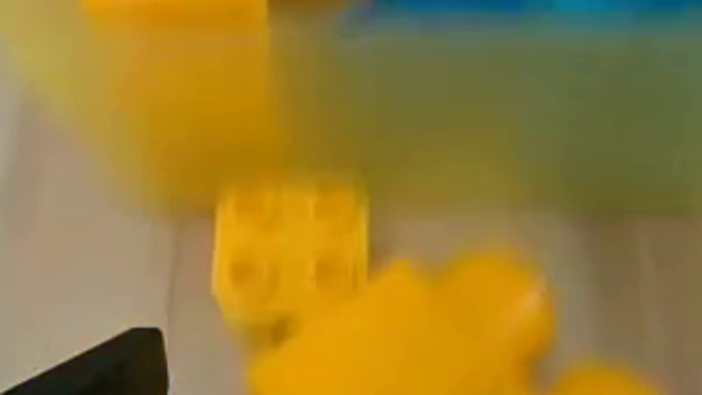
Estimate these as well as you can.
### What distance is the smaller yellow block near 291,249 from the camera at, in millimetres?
approximately 155 millimetres

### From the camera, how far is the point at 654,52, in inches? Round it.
approximately 5 inches

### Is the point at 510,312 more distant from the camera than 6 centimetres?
yep

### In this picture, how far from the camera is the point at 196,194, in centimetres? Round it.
approximately 17 centimetres

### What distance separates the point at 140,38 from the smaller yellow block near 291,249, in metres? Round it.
approximately 0.05 metres

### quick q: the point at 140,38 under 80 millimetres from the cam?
nope

